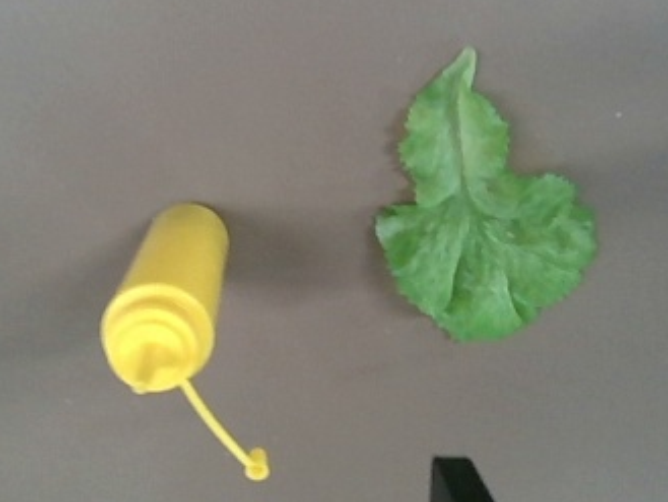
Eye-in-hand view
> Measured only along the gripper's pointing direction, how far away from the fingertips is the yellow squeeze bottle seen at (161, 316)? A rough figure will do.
Close to 16 centimeters.
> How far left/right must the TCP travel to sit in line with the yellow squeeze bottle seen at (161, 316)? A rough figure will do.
About 3 centimeters to the left.
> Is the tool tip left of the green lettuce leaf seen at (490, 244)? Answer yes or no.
Yes.
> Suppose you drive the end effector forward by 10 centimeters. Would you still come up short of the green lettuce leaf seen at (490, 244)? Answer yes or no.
Yes.
